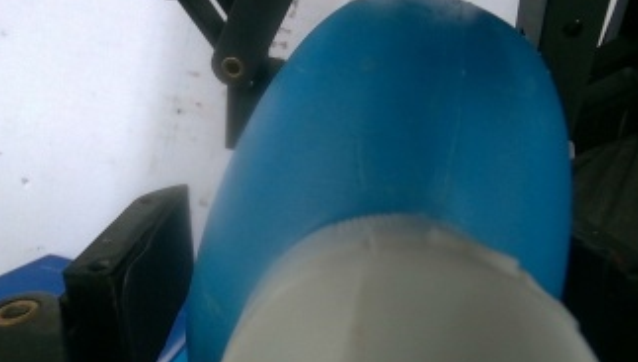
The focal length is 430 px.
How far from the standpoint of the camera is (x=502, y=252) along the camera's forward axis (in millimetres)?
66

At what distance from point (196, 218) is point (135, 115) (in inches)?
3.80

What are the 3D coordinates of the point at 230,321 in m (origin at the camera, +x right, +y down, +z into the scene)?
(-0.015, 0.024, 0.073)

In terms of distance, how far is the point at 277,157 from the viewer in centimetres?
7.2

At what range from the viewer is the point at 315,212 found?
6.7cm

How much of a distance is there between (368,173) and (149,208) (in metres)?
0.05

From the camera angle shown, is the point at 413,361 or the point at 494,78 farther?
the point at 494,78

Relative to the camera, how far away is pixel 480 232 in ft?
0.21

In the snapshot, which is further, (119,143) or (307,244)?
(119,143)

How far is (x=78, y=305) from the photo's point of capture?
0.07 m

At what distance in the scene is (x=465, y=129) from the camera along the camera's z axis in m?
0.07

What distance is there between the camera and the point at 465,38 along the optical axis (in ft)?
0.26

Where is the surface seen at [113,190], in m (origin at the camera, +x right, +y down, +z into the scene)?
(-0.170, 0.008, 0.345)

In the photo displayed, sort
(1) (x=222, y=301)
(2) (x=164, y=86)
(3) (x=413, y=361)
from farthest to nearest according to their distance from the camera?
(2) (x=164, y=86) > (1) (x=222, y=301) > (3) (x=413, y=361)

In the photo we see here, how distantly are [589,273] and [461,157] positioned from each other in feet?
0.12

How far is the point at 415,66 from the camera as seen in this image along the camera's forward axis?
0.07 m

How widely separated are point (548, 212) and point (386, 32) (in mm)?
41

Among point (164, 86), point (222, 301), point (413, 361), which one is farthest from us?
point (164, 86)

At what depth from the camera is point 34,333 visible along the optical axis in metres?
0.06

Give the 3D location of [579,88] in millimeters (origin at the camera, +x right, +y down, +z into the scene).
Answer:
(55, -20, 94)

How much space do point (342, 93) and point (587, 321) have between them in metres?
0.06
